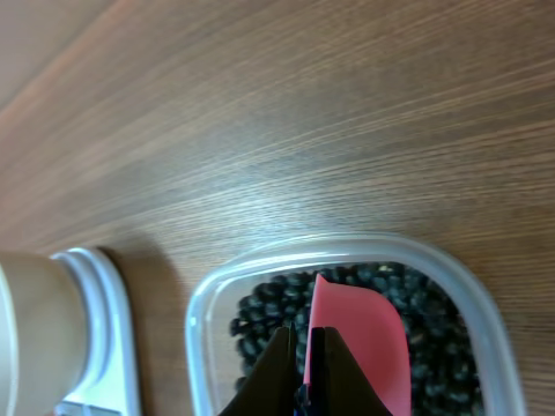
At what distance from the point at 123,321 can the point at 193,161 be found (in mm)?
170

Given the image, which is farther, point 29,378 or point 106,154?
point 106,154

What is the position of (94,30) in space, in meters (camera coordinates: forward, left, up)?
(0.437, 0.205, 0.200)

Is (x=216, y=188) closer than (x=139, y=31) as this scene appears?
Yes

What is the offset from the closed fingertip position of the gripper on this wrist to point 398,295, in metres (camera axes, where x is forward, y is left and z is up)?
(0.089, -0.053, -0.009)

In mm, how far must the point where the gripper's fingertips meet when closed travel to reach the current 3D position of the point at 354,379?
31

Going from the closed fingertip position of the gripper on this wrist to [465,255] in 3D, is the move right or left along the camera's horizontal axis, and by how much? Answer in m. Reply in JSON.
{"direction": "right", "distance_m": 0.091}

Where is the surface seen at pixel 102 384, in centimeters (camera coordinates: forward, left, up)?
(37.2, 16.6, -16.9)

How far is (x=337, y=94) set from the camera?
238 mm

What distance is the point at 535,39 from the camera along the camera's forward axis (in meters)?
0.169

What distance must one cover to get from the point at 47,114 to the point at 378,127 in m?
0.466

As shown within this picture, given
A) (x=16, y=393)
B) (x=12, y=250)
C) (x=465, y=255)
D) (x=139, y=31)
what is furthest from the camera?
(x=12, y=250)

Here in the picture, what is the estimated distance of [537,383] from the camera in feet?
0.551

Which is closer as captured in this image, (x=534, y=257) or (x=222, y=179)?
(x=534, y=257)

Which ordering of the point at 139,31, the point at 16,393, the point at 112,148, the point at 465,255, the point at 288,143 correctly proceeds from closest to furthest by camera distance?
the point at 465,255, the point at 288,143, the point at 16,393, the point at 139,31, the point at 112,148

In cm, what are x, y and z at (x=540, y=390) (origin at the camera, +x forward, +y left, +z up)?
(16.7, -12.5, -8.7)

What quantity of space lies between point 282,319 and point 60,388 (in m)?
0.240

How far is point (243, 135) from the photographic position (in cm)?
29.0

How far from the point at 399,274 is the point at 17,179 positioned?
1.941 feet

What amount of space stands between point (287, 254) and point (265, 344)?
7.5 centimetres

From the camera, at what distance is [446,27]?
0.640 ft

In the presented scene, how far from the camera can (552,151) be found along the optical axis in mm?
165

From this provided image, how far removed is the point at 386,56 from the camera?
21.7cm

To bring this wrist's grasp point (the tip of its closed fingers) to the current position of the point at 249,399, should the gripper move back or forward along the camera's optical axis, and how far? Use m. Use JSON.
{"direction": "back", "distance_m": 0.035}

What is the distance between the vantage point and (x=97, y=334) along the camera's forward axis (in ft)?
1.162

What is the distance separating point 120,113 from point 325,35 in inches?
9.77

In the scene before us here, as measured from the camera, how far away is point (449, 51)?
194 mm
